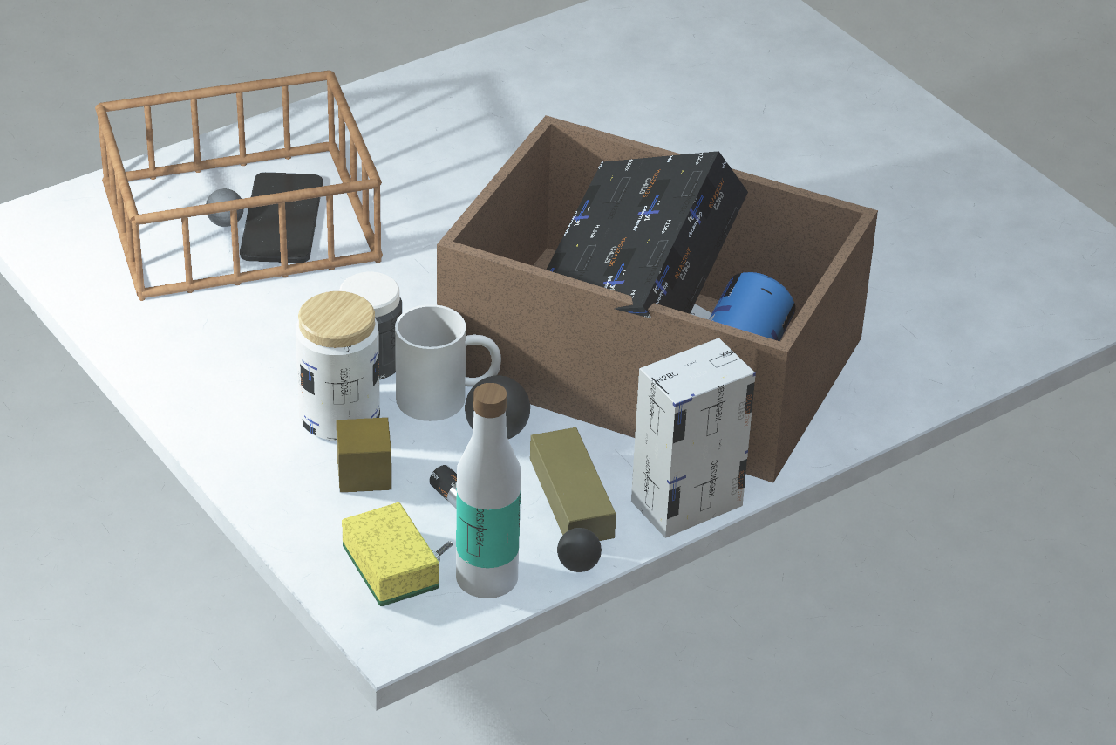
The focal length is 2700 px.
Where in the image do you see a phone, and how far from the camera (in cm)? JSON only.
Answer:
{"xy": [267, 219], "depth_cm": 302.3}

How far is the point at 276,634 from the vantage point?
352.6cm

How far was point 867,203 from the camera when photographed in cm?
309.3

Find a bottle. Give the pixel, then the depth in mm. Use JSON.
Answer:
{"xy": [488, 502], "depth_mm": 2501}

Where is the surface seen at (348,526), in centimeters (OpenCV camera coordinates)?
(-20.2, 14.8, 259.9)

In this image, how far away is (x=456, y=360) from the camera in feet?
9.00

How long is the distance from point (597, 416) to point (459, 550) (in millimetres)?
278

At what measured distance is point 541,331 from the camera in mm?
2735

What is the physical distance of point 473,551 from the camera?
8.350 ft

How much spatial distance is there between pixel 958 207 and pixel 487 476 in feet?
2.79

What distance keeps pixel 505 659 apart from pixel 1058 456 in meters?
0.89

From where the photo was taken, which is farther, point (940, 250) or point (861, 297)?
point (940, 250)

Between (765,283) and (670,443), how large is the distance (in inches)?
11.53

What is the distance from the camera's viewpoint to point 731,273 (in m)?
2.91

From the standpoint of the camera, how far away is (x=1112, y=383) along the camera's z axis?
3974 mm

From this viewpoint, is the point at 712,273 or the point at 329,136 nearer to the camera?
the point at 712,273

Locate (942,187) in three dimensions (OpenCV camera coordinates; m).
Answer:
(0.445, -0.213, 3.121)

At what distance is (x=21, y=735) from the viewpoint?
132.97 inches

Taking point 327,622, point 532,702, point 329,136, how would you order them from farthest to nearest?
1. point 532,702
2. point 329,136
3. point 327,622
